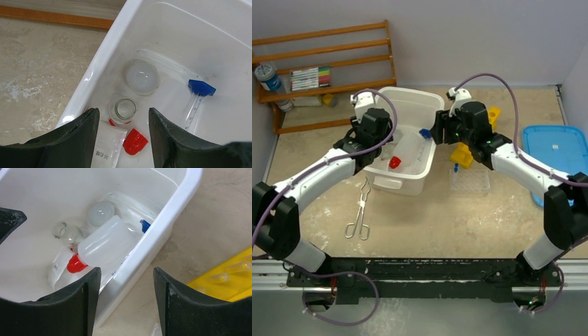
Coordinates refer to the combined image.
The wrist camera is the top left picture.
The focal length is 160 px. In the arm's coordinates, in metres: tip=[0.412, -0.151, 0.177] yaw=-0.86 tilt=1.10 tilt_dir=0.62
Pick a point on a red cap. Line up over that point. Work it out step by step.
Red cap: at (134, 141)
Where the gripper would land: (112, 117)
Error right in the picture ≈ 0.037 m
Error up in the picture ≈ -0.040 m
Picture right, in the arm's axes = (cos(yaw), sin(yaw)) = (cos(-0.86), sin(-0.86)) = (0.652, -0.758)
Picture up, in the arm's axes = (-sin(yaw), cos(yaw)) = (0.758, 0.652)
Move = error right · picture right + error up · picture up = 0.037 · (0.652, -0.758) + (-0.040) · (0.758, 0.652) = (-0.006, -0.054) m
New position = tip + move = (0.412, -0.151) + (-0.006, -0.054) = (0.406, -0.205) m
Length of the move = √((-0.006)² + (-0.054)²) = 0.054 m
Already lined up (within 0.02 m)? 0.054 ≥ 0.02, so no
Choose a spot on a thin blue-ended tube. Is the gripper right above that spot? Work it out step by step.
Thin blue-ended tube: at (197, 98)
Where the gripper would land: (112, 117)
Error right in the picture ≈ 0.165 m
Error up in the picture ≈ 0.038 m
Picture right, in the arm's axes = (cos(yaw), sin(yaw)) = (cos(-0.86), sin(-0.86)) = (0.652, -0.758)
Picture up, in the arm's axes = (-sin(yaw), cos(yaw)) = (0.758, 0.652)
Move = error right · picture right + error up · picture up = 0.165 · (0.652, -0.758) + 0.038 · (0.758, 0.652) = (0.136, -0.100) m
New position = tip + move = (0.412, -0.151) + (0.136, -0.100) = (0.548, -0.251) m
Length of the move = √(0.136² + (-0.100)²) = 0.169 m
Lined up (within 0.02 m)? 0.169 ≥ 0.02, so no
